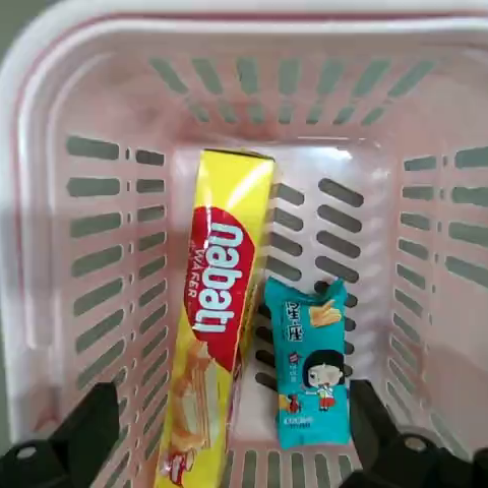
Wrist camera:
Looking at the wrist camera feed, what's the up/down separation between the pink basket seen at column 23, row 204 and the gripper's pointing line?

Nudge it 2.8 inches up.

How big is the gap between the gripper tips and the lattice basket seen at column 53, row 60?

About 5.2 inches.

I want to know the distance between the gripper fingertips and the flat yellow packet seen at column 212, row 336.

Roughly 1.7 inches.

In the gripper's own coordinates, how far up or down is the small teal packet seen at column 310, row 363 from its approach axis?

It's 1.4 inches down in the gripper's frame.

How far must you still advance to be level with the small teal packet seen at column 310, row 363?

It's 3.9 inches.

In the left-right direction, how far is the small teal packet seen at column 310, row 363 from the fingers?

Approximately 1.7 inches right.

